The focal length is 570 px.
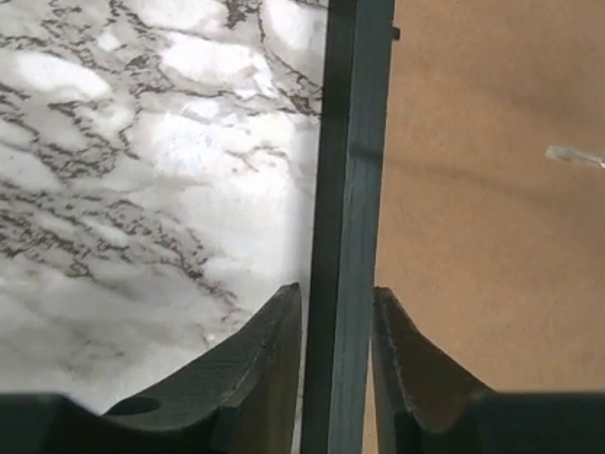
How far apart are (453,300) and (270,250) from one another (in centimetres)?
7.9

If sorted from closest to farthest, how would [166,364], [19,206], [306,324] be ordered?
[19,206] → [166,364] → [306,324]

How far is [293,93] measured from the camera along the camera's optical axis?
6.94 inches

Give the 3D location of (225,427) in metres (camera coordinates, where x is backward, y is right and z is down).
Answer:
(-0.072, -0.009, 0.025)

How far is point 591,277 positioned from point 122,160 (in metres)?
0.227

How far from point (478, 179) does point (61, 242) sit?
145 mm

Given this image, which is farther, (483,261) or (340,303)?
(483,261)

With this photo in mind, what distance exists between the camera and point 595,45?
249 millimetres

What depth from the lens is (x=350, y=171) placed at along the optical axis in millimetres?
174

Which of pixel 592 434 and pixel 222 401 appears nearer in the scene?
pixel 592 434

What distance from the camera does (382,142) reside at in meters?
0.180

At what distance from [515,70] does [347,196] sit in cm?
9.9

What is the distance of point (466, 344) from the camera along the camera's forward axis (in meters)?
0.221

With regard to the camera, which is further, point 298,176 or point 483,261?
point 483,261

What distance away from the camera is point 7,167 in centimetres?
13.8

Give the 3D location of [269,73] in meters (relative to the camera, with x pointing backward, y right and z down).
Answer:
(-0.171, -0.010, -0.046)

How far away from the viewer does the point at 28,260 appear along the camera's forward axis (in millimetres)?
142

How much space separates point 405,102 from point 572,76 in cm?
10.4

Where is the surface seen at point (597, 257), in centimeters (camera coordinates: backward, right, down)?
(-27.1, 14.8, 1.5)

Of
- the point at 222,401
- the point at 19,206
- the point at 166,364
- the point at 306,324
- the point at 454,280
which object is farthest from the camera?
the point at 454,280

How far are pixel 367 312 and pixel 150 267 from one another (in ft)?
0.227

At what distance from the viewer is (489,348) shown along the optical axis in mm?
229

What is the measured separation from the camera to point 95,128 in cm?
14.7
